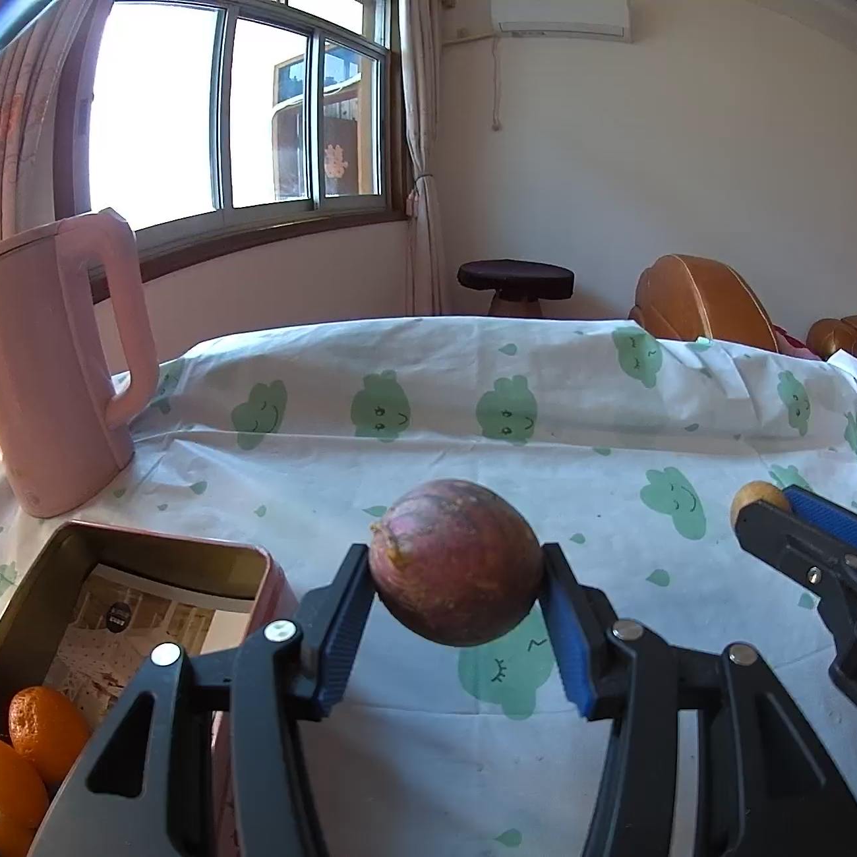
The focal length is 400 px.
1. For a 80 mm opening, is the small dark round fruit at (457, 560) narrow enough?
Yes.
2. What distance is the small dark round fruit at (457, 560) from the camera at?
93 mm.
